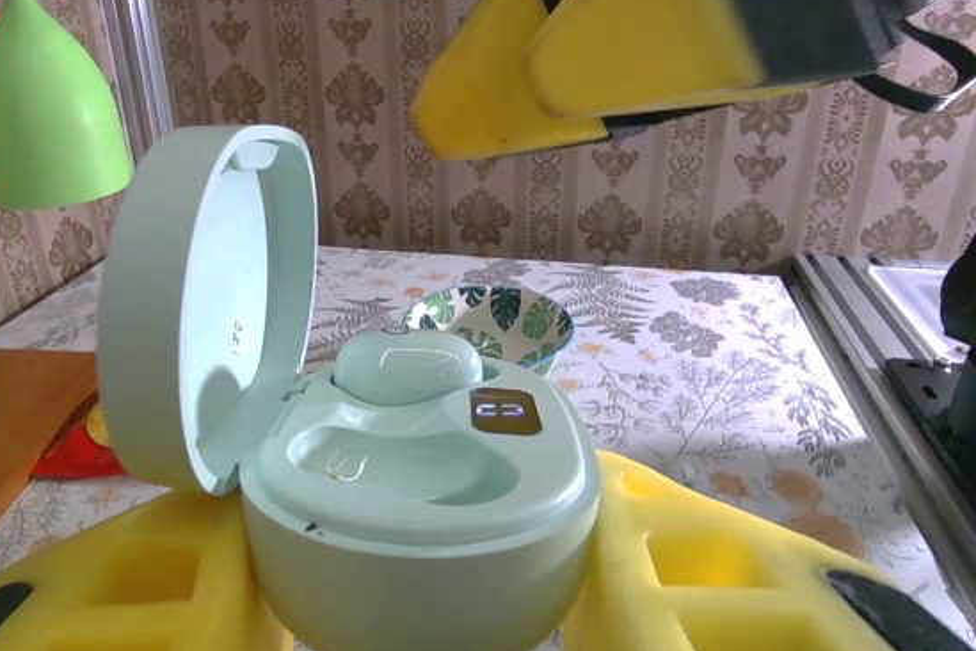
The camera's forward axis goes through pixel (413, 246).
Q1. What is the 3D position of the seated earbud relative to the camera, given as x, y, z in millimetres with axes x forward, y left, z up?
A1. (99, 3, -17)

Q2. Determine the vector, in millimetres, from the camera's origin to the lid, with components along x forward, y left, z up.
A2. (122, 29, -9)

